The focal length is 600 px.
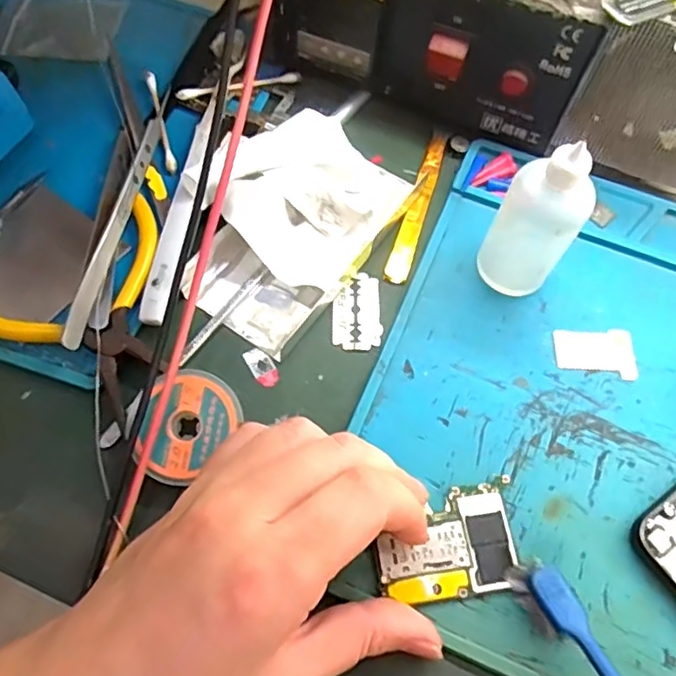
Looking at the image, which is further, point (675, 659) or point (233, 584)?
point (675, 659)

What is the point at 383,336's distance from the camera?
0.930ft

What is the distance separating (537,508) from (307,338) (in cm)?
12.4

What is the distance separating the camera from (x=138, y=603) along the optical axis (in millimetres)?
182

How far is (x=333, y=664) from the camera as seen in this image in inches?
7.98

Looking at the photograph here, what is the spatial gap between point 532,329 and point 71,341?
209 mm

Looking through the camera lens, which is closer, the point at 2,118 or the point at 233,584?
the point at 233,584

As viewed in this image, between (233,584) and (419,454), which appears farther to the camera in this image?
(419,454)

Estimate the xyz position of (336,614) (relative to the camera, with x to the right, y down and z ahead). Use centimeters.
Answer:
(0.0, 9.7, 21.0)

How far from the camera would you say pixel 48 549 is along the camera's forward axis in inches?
9.08

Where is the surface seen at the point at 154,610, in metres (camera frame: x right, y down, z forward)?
(-0.054, 0.081, 0.178)

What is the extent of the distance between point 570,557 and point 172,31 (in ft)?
1.139

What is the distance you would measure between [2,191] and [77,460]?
149mm

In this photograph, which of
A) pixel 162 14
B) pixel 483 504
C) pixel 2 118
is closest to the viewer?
pixel 483 504

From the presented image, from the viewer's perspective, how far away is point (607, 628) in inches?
9.02

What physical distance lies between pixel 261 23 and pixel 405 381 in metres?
0.157

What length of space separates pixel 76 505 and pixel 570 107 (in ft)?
0.979

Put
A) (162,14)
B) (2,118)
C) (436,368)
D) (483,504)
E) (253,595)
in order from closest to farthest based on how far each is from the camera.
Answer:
(253,595)
(483,504)
(436,368)
(2,118)
(162,14)

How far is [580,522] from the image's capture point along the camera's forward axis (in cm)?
24.6

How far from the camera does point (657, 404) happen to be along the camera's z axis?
0.272 m

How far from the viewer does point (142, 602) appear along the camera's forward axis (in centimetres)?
18.2

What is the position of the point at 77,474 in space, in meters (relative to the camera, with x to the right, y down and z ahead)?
(-0.105, 0.055, 0.243)

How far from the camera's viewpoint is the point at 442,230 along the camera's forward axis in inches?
12.23
